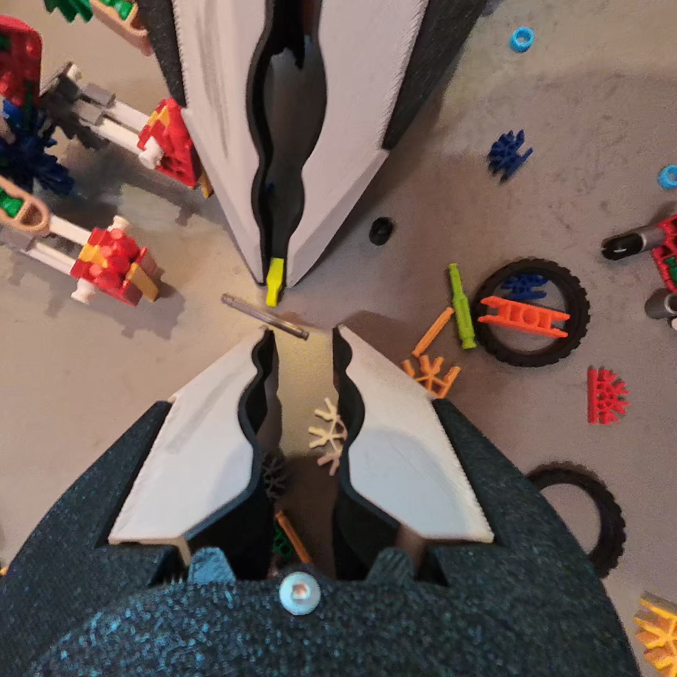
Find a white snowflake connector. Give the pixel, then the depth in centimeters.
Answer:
[327,432], 14.5 centimeters

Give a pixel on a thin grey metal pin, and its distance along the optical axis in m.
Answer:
(264, 316), 0.153 m

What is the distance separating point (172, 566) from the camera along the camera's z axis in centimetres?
5.5

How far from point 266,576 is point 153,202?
0.171 m

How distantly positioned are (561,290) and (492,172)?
61 millimetres

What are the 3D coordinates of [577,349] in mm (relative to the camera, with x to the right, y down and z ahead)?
(101, 6, 162)

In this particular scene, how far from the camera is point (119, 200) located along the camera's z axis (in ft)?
0.515

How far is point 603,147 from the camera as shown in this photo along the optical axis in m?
0.179

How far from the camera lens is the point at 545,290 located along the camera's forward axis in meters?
0.166

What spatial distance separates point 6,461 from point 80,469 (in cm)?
3.2

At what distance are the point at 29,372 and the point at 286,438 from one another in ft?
0.382

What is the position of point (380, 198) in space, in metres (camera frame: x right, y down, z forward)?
(0.017, -0.062, 0.167)

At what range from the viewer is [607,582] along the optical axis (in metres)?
0.146

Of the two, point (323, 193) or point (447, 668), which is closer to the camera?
point (447, 668)

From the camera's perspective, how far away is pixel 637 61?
0.187 meters

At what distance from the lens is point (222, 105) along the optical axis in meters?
0.107

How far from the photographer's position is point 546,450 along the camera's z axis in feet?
0.505

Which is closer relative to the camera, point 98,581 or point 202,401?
point 98,581

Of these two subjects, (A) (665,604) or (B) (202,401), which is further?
(A) (665,604)
